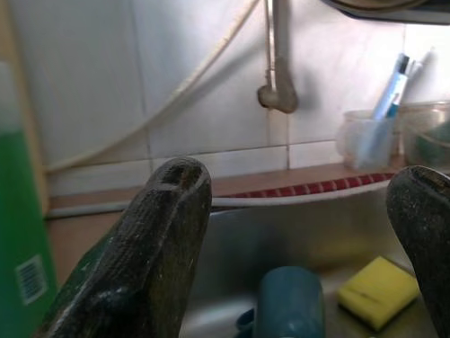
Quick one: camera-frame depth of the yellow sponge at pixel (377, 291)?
45.0 centimeters
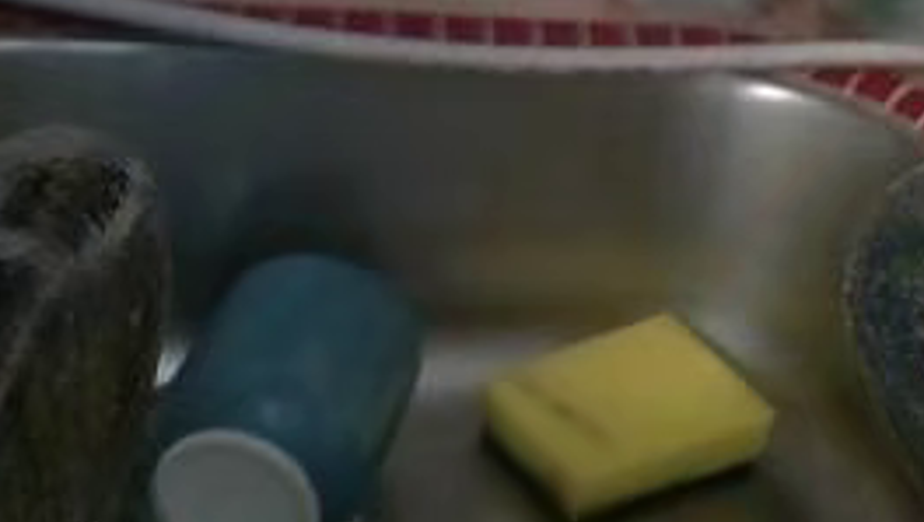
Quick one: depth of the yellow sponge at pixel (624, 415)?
52.0 centimeters
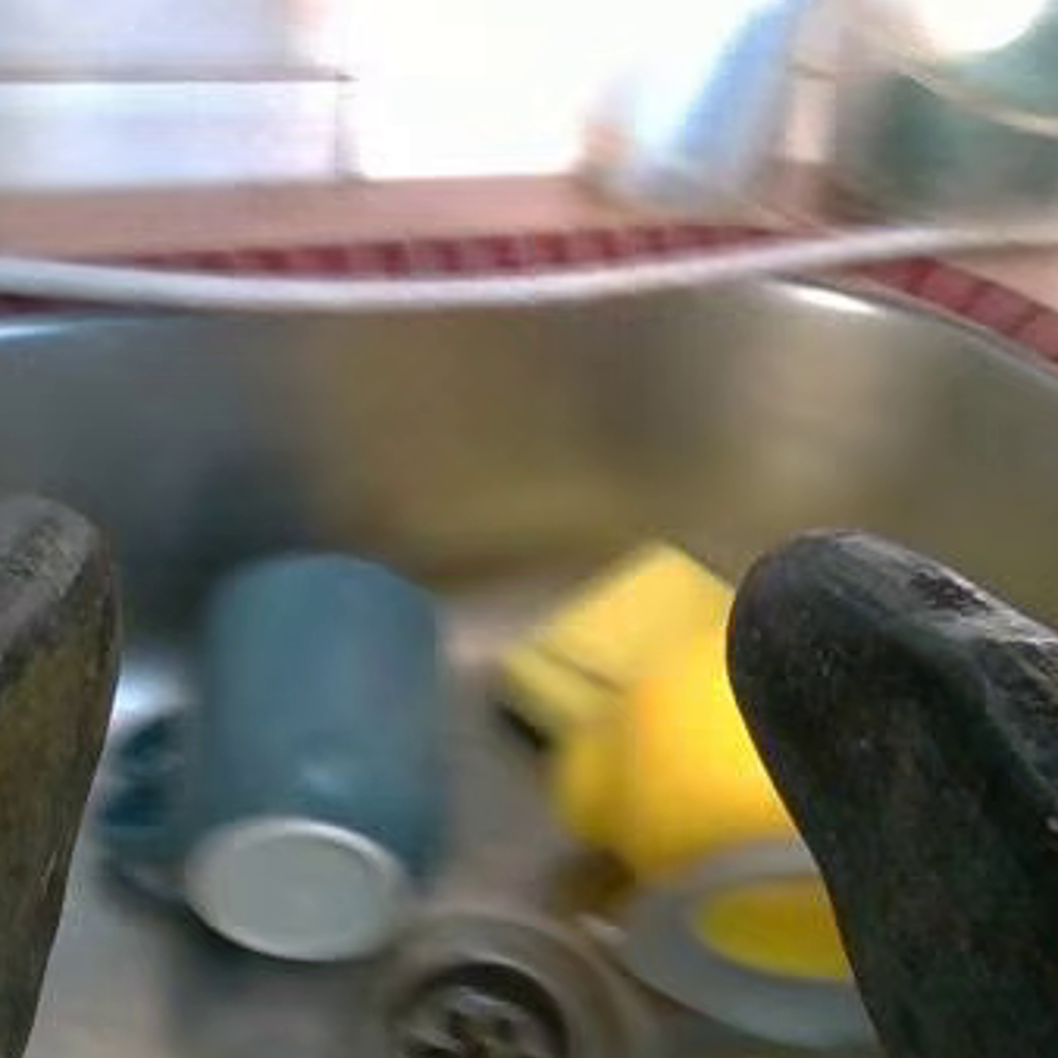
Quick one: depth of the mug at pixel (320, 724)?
32.6 centimeters
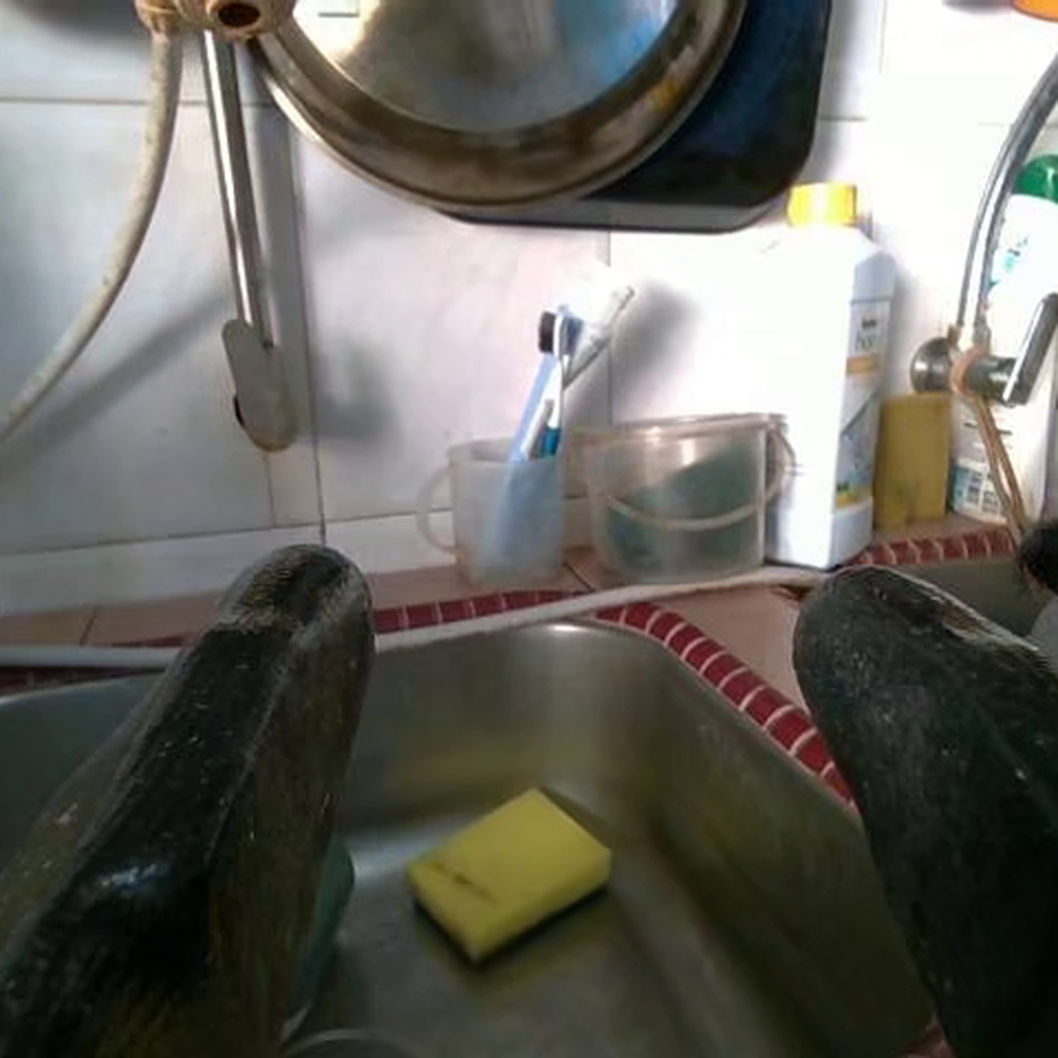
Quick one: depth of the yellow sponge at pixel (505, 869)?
46.8 centimeters
